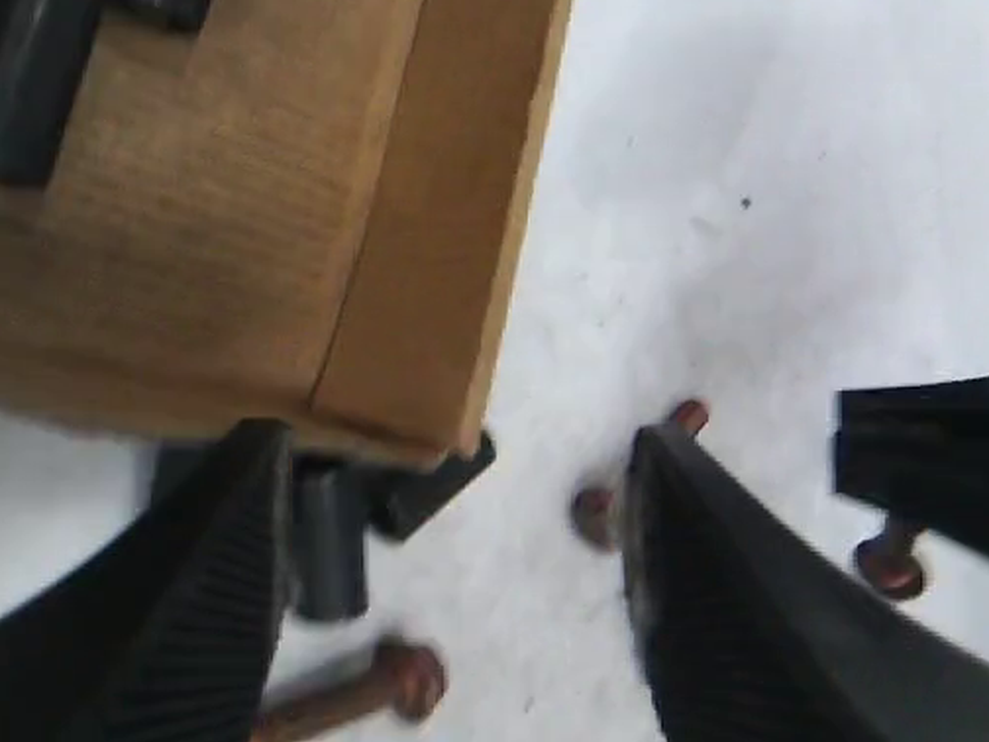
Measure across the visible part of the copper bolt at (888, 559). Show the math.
Physical size ≈ 1.5 cm
Endpoints: (854, 561), (915, 558)
Size in pixels = √((915 - 854)² + (561 - 558)²) = 61 px
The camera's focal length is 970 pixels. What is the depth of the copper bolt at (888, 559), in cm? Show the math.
Distance from the camera = focal length × physical size / size in pixels = 970 × 1.5 / 61 = 23.9 cm
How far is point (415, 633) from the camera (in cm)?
24.8
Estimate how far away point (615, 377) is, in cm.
31.3
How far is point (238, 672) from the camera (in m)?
0.097
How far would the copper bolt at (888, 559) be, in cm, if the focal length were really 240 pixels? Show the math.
Distance from the camera = focal length × physical size / size in pixels = 240 × 1.5 / 61 = 5.9 cm
